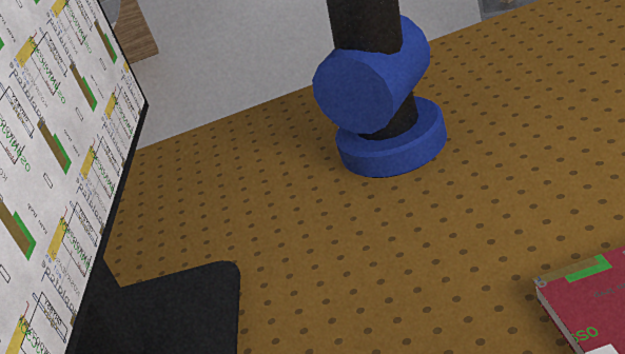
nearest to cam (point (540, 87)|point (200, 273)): point (200, 273)
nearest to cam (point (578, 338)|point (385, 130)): point (578, 338)
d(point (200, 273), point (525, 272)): 12.5in
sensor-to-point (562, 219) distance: 26.3in
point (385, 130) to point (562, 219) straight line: 8.4in
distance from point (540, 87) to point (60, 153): 21.6in
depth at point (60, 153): 23.4in
